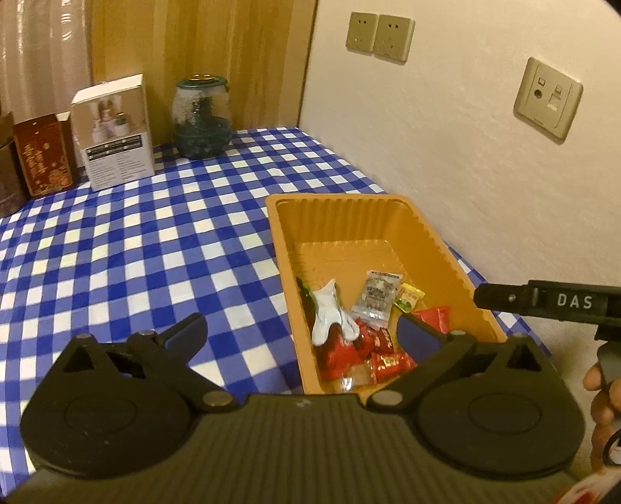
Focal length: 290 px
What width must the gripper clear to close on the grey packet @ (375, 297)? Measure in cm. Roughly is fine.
Close to 4 cm.
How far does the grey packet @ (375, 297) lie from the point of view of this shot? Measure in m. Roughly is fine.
0.31 m or so.
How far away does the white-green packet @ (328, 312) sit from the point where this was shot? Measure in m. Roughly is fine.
0.26 m or so.
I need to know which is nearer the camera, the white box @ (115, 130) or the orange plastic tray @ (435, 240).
It looks like the orange plastic tray is nearer.
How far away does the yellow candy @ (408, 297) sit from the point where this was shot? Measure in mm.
I'd estimate 333 mm.
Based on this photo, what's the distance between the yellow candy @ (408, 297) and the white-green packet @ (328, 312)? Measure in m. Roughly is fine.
Close to 0.13 m.
